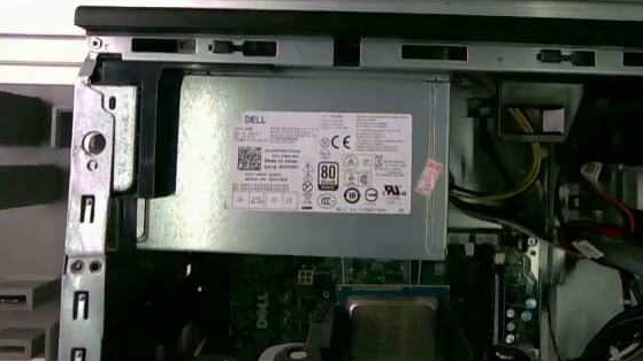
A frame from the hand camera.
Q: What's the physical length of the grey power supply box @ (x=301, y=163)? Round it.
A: 11 cm.
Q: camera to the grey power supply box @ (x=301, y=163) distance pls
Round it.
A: 20 cm.
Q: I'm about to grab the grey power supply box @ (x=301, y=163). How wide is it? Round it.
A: 8 cm.
